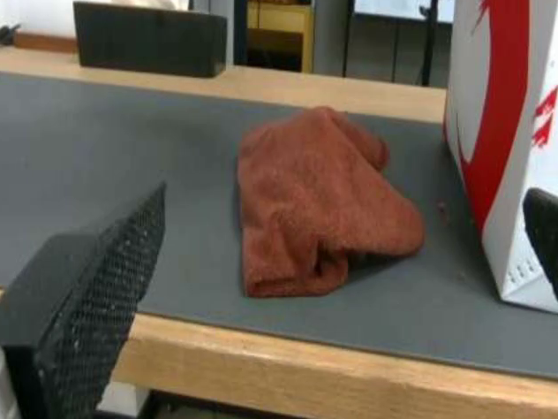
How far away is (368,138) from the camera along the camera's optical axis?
1.078 ft

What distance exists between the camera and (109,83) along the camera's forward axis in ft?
2.044

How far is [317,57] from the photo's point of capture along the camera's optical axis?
2.589 m

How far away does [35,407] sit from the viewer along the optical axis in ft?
0.256

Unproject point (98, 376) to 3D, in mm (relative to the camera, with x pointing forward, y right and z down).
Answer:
(93, -37, 26)

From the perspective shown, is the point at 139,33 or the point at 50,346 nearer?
the point at 50,346

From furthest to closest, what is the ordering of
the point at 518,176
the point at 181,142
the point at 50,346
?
the point at 181,142 → the point at 518,176 → the point at 50,346

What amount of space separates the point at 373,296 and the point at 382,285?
11 mm

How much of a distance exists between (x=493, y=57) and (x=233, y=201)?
0.193 metres

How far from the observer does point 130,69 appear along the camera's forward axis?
720mm

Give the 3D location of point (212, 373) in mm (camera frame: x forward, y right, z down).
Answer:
(204, -30, 56)

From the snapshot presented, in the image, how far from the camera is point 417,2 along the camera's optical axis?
2.153 meters

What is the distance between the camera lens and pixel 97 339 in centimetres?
9.2

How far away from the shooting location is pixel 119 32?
0.701 m

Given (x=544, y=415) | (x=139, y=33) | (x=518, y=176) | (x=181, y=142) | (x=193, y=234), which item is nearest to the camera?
(x=544, y=415)

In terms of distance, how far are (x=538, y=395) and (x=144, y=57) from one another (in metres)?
0.674

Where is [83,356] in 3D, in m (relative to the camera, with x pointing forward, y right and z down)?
(0.087, -0.038, 0.021)

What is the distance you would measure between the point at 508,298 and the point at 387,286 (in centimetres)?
6.5

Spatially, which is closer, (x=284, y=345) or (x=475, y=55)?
(x=284, y=345)

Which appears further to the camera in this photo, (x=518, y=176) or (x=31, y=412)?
(x=518, y=176)

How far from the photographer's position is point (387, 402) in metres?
0.191

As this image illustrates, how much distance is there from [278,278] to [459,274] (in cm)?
11.2

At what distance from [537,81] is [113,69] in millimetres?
668
